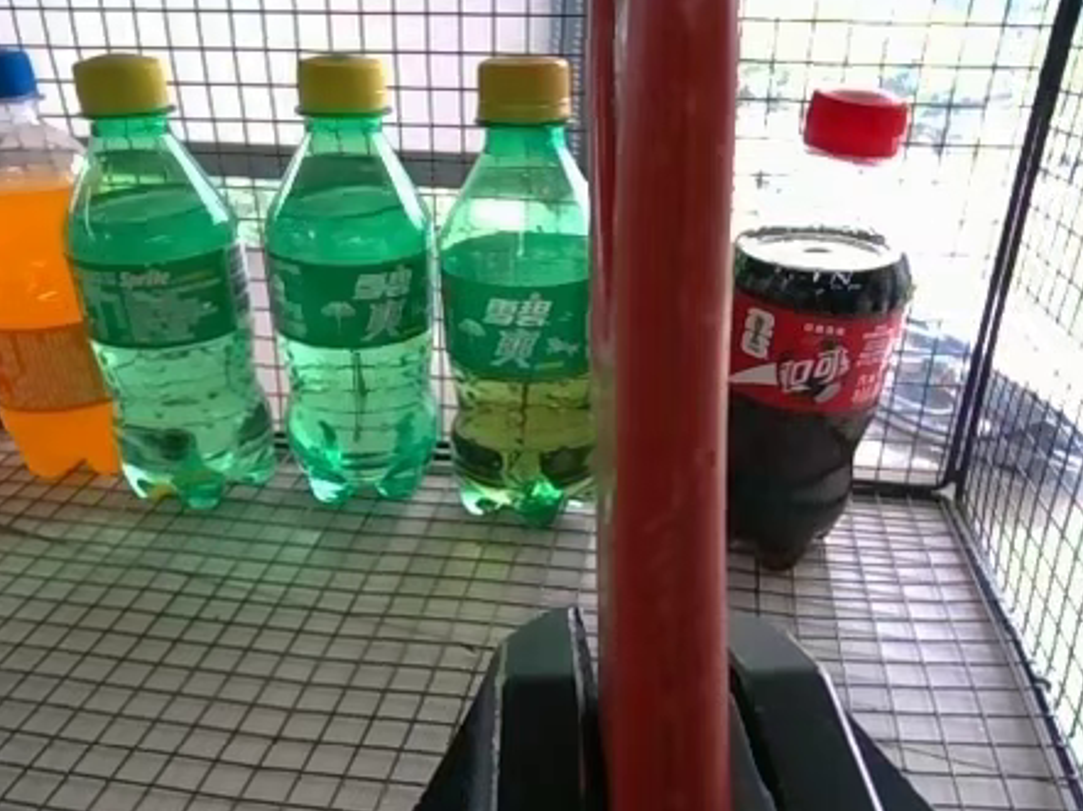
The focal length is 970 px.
Input: Grasp planning: width of the bottle seen at column 155, row 253 in meters?
Output: 0.059
Input: How big is the bottle seen at column 155, row 253 along its longest side in meters?
Output: 0.165
